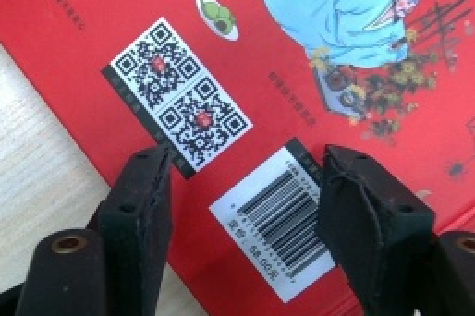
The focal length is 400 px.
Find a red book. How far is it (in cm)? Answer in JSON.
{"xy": [243, 50], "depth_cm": 9.8}
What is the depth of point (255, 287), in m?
0.097
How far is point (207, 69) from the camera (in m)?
0.099
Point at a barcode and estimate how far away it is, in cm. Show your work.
Location: (281, 211)
Edge pixels: (263, 188), (315, 257)
Apparent size = √((315 - 263)² + (257 - 188)²) = 86 px
Real size ≈ 2.1 cm
Depth = focal length × real size / apparent size = 400 × 2.1 / 86 = 9.8 cm
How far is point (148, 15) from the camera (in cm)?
10.1
